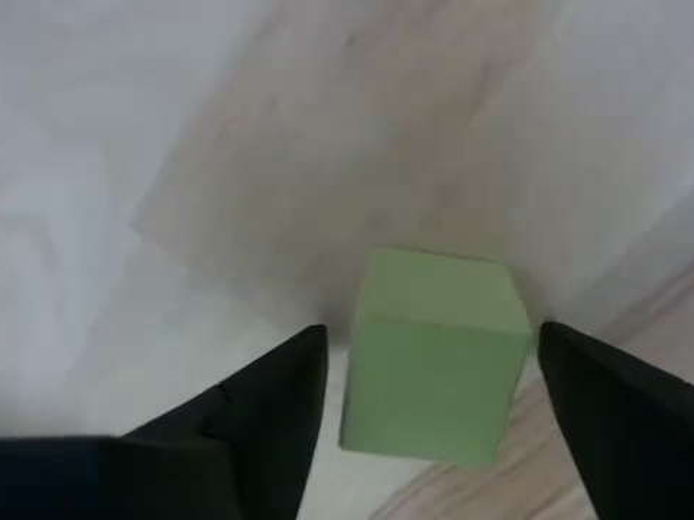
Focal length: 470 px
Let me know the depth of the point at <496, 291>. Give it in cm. About 9.5 cm from the camera.
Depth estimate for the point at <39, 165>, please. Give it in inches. The camera is 4.5 in from the point at <39, 165>.
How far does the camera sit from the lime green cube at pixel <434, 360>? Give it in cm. 8.5 cm, roughly.
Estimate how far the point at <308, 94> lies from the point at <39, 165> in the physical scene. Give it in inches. Around 2.6 in, point to point.
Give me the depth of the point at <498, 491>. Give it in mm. About 135 mm.
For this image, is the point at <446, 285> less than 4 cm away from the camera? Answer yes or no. No
